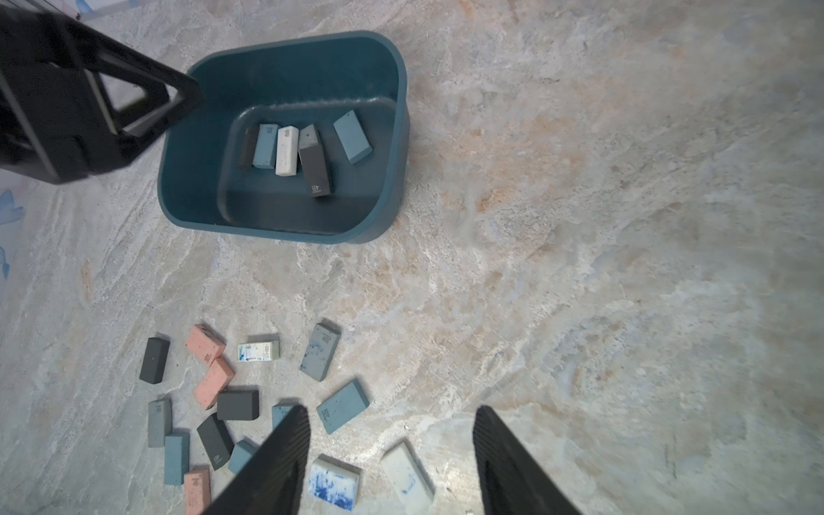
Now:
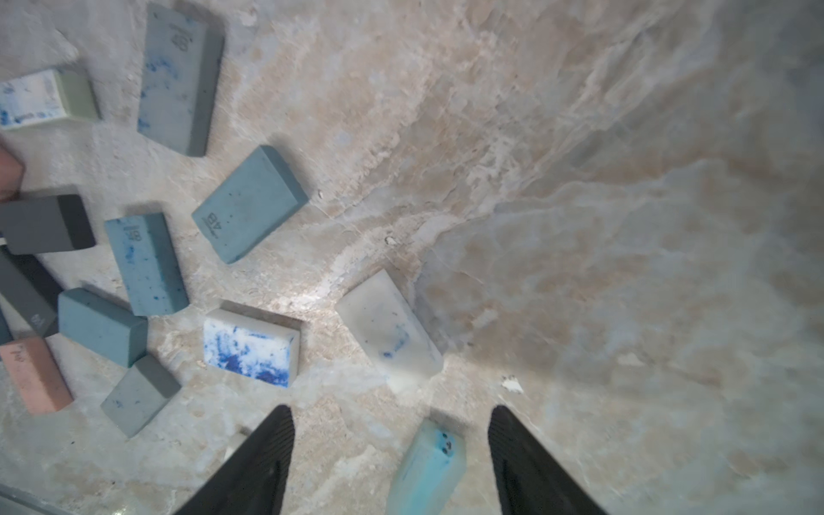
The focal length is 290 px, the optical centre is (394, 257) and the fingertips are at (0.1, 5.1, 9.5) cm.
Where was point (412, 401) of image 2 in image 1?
out of view
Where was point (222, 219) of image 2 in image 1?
[330, 412]
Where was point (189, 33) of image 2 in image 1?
[330, 336]
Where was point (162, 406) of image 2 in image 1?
out of view
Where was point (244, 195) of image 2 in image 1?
[342, 402]
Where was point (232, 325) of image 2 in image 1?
[326, 469]
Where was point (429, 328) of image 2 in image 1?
[426, 476]
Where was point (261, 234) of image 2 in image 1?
[347, 420]
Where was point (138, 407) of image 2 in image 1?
out of view
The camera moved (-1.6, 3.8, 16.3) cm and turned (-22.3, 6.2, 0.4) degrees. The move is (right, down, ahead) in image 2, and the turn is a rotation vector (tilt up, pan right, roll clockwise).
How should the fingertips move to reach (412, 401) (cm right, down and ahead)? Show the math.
Same point in image 1: out of view, so can't triangulate
Depth by eye ≈ 13.2 cm
Right of the camera ≈ 0.8 cm
Down from the camera ≈ 6.1 cm
From the fingertips = (right, down, depth) − fingertips = (0.8, 6.1, 13.2) − (0.1, 5.1, 9.5) = (0.7, 1.0, 3.7) cm
Between the fingers? no
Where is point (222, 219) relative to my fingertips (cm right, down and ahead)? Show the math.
Same point in image 1: (330, 412)
Lens distortion: small
With the camera's turn undone = (330, 412) rotated by (22.3, -6.2, -0.4) degrees = (306, 289)
Parallax in x = 306 − 222 = 84 px
Pixels from centre = 306 − 394 = -88 px
Depth = (focal length × move right − pixels from centre × move ahead) / parallax = (290 × (-1.6) − (-88) × 16.3) / 84 = (-464 − (-1434.4)) / 84 = 970.4 / 84 = 11.6 cm
Right of the camera = (x − centre x) × depth / focal length = (222 − 394) × 11.6 / 290 = -6.9 cm
Down from the camera = (y − centre y) × depth / focal length = (219 − 257) × 11.6 / 290 = -1.5 cm
From the fingertips = (right, down, depth) − fingertips = (-6.9, -1.5, 11.6) − (0.1, 5.1, 9.5) = (-7.0, -6.6, 2.1) cm
Between the fingers? no
